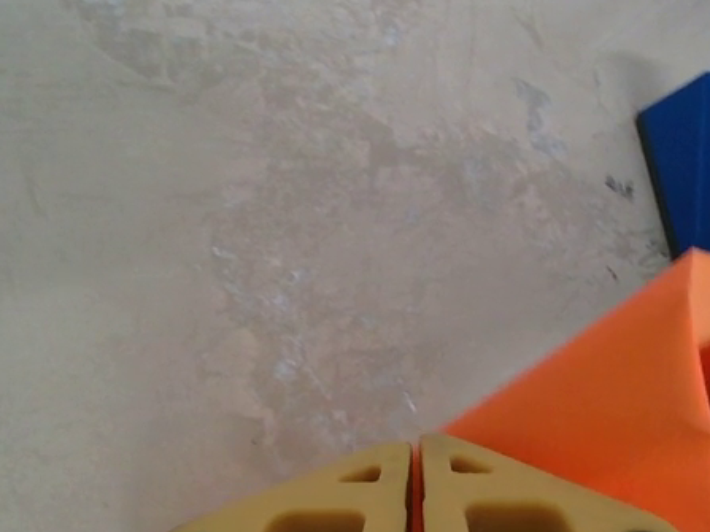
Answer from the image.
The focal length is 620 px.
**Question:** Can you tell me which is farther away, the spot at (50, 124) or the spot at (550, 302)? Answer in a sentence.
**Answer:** I think the spot at (550, 302).

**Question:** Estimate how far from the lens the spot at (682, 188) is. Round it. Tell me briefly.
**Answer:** 43 centimeters from the camera.

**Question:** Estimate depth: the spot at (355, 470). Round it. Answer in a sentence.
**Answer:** I'd estimate 8 centimeters.

